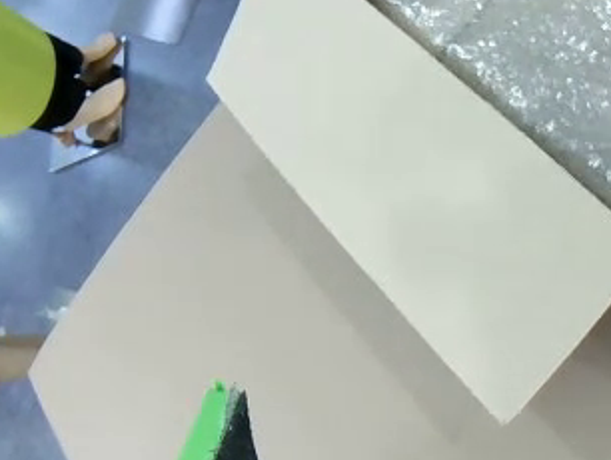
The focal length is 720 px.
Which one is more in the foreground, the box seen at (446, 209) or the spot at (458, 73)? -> the box seen at (446, 209)
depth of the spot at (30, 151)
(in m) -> 2.36 m
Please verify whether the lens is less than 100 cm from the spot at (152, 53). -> no
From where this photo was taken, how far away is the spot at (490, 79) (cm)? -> 47 cm
